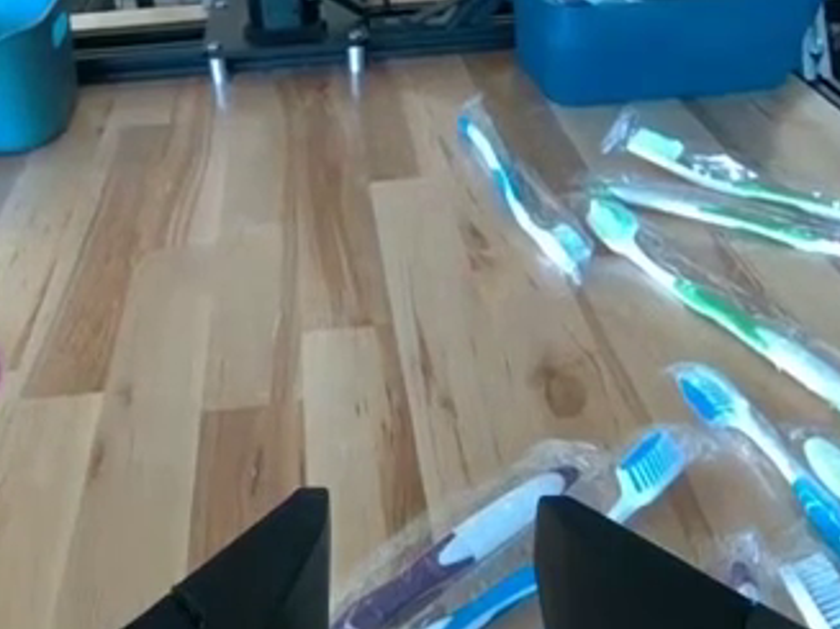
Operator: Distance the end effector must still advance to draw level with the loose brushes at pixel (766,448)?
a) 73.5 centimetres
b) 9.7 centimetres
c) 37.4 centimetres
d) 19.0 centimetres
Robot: d)
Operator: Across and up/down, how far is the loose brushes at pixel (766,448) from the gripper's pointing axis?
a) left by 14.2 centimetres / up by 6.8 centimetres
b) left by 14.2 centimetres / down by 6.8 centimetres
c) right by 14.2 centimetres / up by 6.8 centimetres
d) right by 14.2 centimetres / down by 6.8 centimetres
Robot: d)
